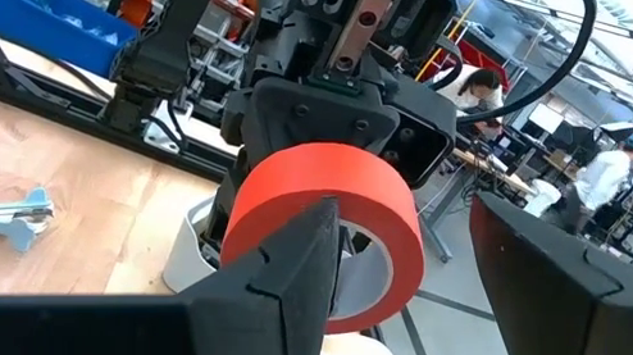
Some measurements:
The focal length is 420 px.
Prompt: distance camera the roll near column 333, row 172
Response: around 11.7 cm

Prompt: hand lined up w/ the roll near column 333, row 172 to within 0.94 cm? Reply YES or NO.
Response: NO

